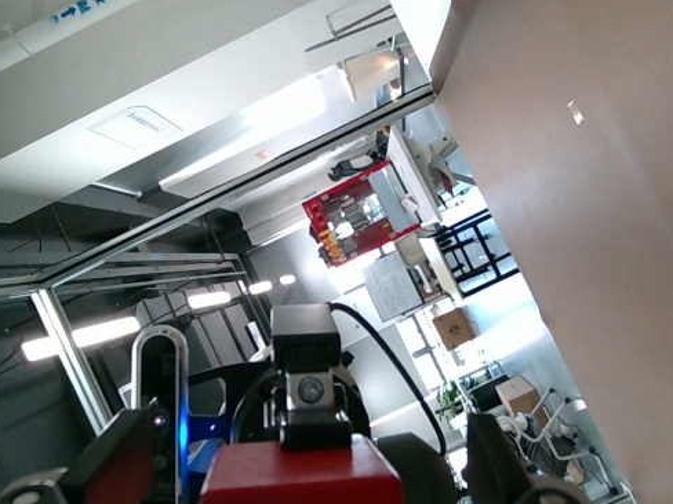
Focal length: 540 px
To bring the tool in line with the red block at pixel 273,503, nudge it left.
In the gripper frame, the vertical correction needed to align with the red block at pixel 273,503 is two centimetres down.
